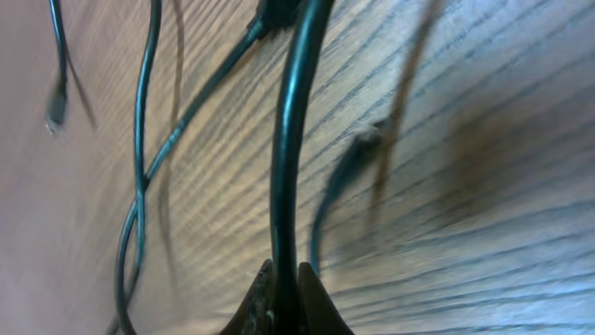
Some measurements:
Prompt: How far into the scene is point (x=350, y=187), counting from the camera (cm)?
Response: 12.5 centimeters.

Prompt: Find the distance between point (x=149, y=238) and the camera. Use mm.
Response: 208 millimeters.

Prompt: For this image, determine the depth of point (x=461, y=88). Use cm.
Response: 9.8 centimeters.

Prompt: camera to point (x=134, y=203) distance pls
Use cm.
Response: 20.9 centimeters.

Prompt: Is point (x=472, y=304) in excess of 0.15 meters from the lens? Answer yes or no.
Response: No.

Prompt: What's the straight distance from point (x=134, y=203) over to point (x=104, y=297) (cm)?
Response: 11.8 centimeters.

